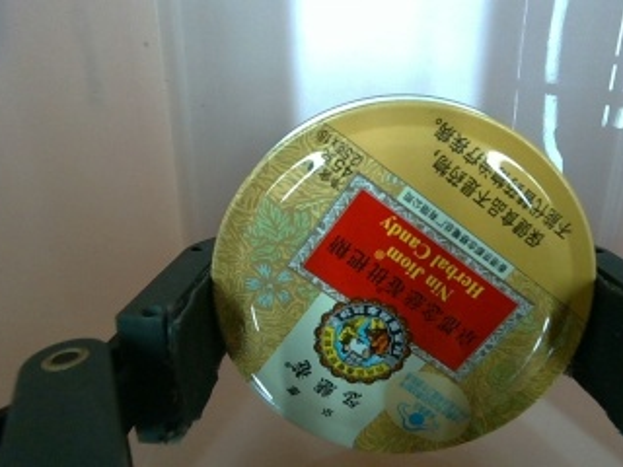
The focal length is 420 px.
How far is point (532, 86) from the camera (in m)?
0.127
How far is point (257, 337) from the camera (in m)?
0.073
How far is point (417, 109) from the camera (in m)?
0.062
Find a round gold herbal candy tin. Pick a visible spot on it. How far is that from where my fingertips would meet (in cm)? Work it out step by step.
Where the fingertips would meet: pixel (385, 257), depth ≈ 11.2 cm
Round gold herbal candy tin: pixel (405, 267), depth ≈ 6.8 cm
Forward = object depth - fingertip depth = 6.8 - 11.2 = -4.4 cm
Right of the fingertips ≈ 0.0 cm
Down from the fingertips ≈ -0.1 cm
Distance = √(forward² + right² + down²) = √((-4.4)² + 0.0² + (-0.1)²) = 4.4 cm
